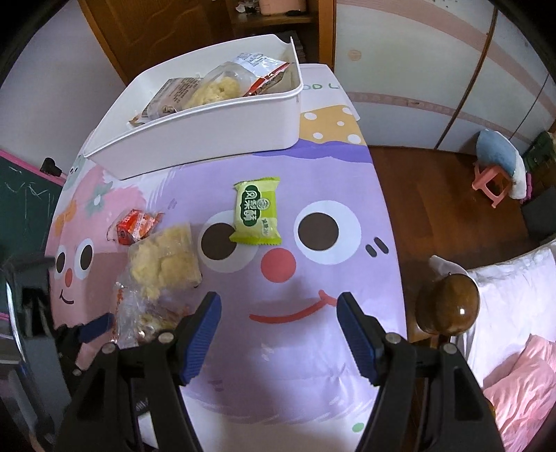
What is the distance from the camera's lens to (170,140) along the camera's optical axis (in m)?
0.204

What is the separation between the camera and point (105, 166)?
221mm

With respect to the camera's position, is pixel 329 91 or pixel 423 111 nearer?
pixel 329 91

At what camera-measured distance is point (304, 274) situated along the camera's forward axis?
19.4 centimetres

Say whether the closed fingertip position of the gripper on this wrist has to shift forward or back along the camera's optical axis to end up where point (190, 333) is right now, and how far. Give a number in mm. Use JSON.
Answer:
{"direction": "back", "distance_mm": 51}

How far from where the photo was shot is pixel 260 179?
21.1cm

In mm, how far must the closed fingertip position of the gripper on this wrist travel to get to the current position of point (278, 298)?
62

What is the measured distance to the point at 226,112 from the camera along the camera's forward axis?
17.6cm

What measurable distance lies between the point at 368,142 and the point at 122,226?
1.174 meters

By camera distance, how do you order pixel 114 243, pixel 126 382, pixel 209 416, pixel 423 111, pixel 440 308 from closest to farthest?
pixel 126 382, pixel 209 416, pixel 114 243, pixel 440 308, pixel 423 111

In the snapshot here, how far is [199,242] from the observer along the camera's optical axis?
214 mm

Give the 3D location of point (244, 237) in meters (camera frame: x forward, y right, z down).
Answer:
(0.199, -0.032, -0.002)

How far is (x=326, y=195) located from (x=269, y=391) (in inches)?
8.01

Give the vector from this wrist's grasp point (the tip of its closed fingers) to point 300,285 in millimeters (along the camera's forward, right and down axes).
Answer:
(61, 19, 6)

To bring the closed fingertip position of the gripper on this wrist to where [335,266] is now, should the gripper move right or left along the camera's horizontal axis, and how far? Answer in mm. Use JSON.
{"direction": "right", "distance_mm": 52}

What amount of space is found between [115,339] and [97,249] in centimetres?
14.6

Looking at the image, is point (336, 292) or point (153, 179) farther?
point (153, 179)

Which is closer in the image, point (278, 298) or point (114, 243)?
point (278, 298)

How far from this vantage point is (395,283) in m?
0.181

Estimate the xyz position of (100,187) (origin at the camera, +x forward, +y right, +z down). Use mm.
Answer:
(274, -320, -93)

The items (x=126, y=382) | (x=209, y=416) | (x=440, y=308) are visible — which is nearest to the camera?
(x=126, y=382)

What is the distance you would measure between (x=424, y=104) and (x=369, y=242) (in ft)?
3.413

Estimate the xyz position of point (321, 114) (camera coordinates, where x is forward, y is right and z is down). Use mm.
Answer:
(262, 61, -177)

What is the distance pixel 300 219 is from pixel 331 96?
0.227 m

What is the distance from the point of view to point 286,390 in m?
0.159

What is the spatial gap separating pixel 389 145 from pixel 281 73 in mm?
1072

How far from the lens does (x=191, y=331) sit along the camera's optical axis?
79 millimetres
